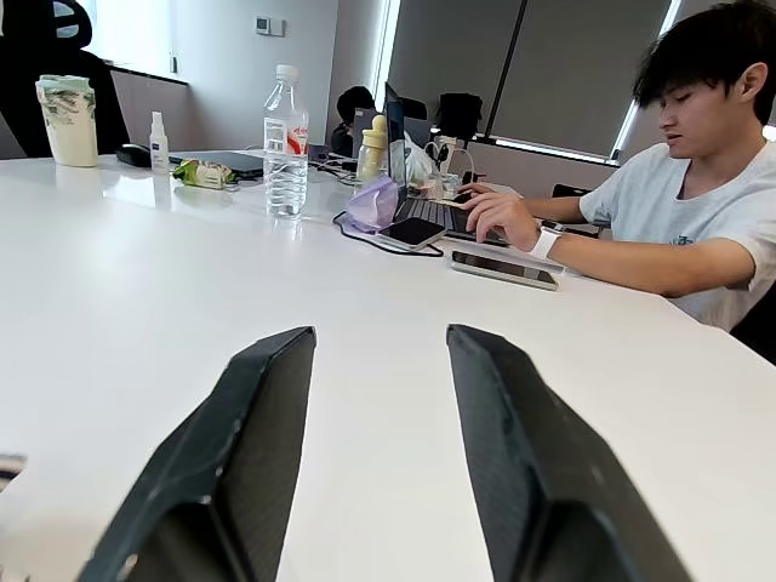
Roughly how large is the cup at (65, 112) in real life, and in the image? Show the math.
Physical size ≈ 15.8 cm
Edge pixels: (64, 77), (67, 165)
Apparent size = √((67 - 64)² + (165 - 77)²) = 88 px
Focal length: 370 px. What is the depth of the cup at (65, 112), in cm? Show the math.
Depth = focal length · physical size / apparent size = 370 · 15.8 / 88 = 66.4 cm
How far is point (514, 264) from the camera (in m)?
0.618
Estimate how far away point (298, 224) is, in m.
0.640
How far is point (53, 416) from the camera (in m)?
0.209
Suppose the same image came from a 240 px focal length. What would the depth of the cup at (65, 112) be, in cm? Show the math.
Depth = focal length · physical size / apparent size = 240 · 15.8 / 88 = 43.1 cm
